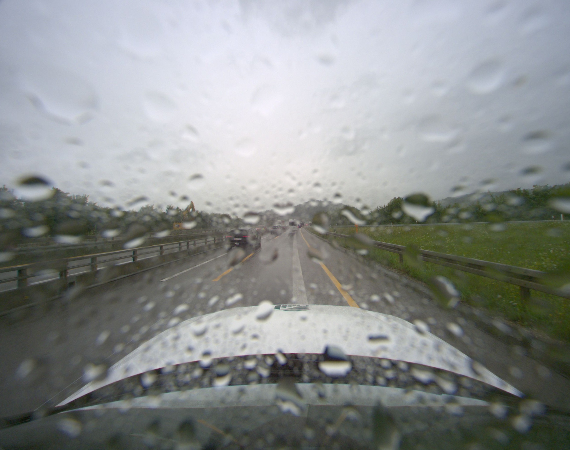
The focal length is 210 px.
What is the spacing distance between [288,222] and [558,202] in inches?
1522

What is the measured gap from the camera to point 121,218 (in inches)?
1836

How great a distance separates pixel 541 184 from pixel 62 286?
50.0 m

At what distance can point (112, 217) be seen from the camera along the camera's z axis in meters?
44.1

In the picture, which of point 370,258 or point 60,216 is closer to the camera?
point 370,258

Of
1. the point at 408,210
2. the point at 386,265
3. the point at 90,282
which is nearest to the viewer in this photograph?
the point at 90,282

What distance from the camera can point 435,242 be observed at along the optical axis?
13954mm

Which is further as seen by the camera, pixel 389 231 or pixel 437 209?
pixel 437 209

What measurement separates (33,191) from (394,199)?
6977cm

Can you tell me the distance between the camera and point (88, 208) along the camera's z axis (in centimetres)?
3981

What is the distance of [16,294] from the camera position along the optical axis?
4.14 meters

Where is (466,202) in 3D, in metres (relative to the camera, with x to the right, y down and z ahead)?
(33.07, -3.93, 39.68)

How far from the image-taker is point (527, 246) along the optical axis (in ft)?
32.2

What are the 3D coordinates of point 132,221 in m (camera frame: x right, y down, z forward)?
(-35.88, -0.41, 48.85)

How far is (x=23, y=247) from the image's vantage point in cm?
1042

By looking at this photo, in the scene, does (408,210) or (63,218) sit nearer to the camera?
(63,218)

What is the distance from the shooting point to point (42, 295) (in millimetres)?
4527

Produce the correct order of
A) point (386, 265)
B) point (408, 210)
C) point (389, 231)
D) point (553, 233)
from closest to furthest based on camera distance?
point (386, 265) < point (553, 233) < point (389, 231) < point (408, 210)

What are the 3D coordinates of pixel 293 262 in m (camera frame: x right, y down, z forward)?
(0.17, 1.52, 8.60)

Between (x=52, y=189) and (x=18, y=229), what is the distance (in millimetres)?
8218

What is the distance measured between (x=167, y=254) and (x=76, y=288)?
153 inches

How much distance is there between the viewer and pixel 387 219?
53.6 metres

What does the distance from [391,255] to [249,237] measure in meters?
7.91
